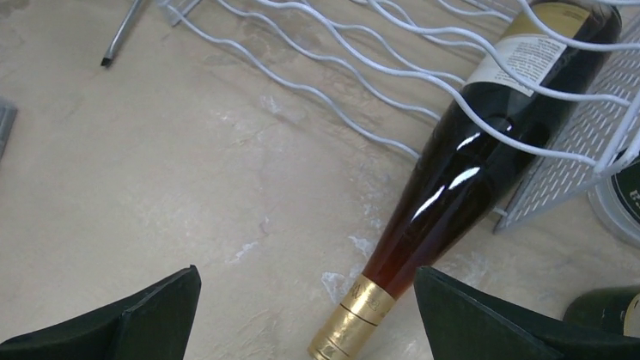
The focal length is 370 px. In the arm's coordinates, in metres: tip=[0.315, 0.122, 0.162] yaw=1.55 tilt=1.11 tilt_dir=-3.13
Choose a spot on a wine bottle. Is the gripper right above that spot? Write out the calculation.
Wine bottle: pixel (468, 170)
Going straight down, the gripper lands at: (321, 301)
Offset right in the picture ≈ 0.102 m
Offset up in the picture ≈ 0.077 m
Picture right, in the arm's axes = (cos(yaw), sin(yaw)) = (cos(1.55), sin(1.55)) = (0.021, 1.000)
Picture up, in the arm's axes = (-sin(yaw), cos(yaw)) = (-1.000, 0.021)
Move = offset right · picture right + offset up · picture up = 0.102 · (0.021, 1.000) + 0.077 · (-1.000, 0.021) = (-0.075, 0.104) m
Goal = tip + move = (0.315, 0.122) + (-0.075, 0.104) = (0.240, 0.226) m
Length of the move = √((-0.075)² + 0.104²) = 0.128 m
Lined up (within 0.02 m)? 0.128 ≥ 0.02, so no
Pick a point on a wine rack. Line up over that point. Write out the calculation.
Wine rack: pixel (593, 150)
Going straight down, the gripper lands at: (321, 301)
Offset right in the picture ≈ 0.153 m
Offset up in the picture ≈ 0.067 m
Picture right, in the arm's axes = (cos(yaw), sin(yaw)) = (cos(1.55), sin(1.55)) = (0.021, 1.000)
Picture up, in the arm's axes = (-sin(yaw), cos(yaw)) = (-1.000, 0.021)
Move = offset right · picture right + offset up · picture up = 0.153 · (0.021, 1.000) + 0.067 · (-1.000, 0.021) = (-0.064, 0.154) m
Goal = tip + move = (0.315, 0.122) + (-0.064, 0.154) = (0.251, 0.276) m
Length of the move = √((-0.064)² + 0.154²) = 0.167 m
Already lined up (within 0.02 m)? 0.167 ≥ 0.02, so no
